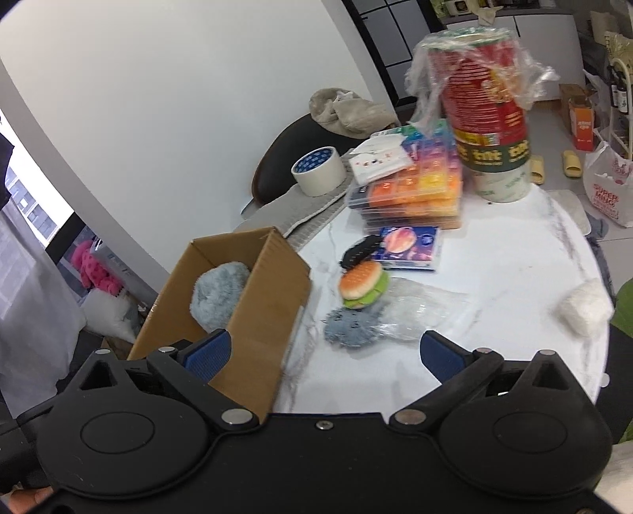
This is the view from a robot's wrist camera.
Query: Which object lies further away from the lens, the soft burger toy at pixel (x=362, y=287) or point (x=95, y=110)?
Result: Point (x=95, y=110)
Query: Where along the depth axis is the table at pixel (x=513, y=257), counting from the camera? A rough figure will do.
Result: 10 inches
Query: What's the spatial distance between the fluffy grey-blue plush at pixel (x=217, y=296) and the tape roll at pixel (x=317, y=170)? A rough figure will do.
Result: 10 inches
Query: How far is the fluffy grey-blue plush at pixel (x=217, y=296) from me, looking through this camera? A rough figure will do.
Result: 13 inches
Query: From this vantage point, how far off is the tape roll at pixel (x=317, y=170)? A rough figure will do.
Result: 18 inches
Query: Figure out whether the open cardboard box at pixel (x=272, y=284) or point (x=404, y=49) is nearer the camera.
Result: The open cardboard box at pixel (x=272, y=284)
Query: Quick one: depth of the booklet at pixel (x=409, y=248)? A rough figure will do.
Result: 12 inches
